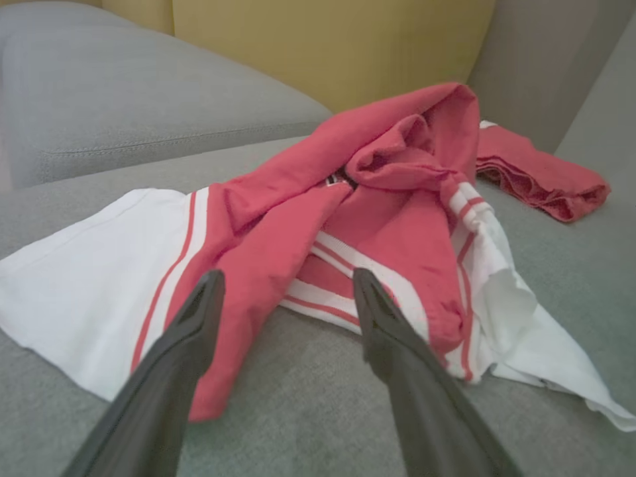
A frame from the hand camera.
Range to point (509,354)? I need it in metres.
0.174 m.
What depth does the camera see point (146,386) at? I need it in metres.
0.061 m.
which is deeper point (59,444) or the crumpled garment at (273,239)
The crumpled garment at (273,239).
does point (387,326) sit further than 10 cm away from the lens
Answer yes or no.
No.
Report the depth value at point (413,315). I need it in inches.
5.9 in.
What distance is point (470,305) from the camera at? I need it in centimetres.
16.8 cm.
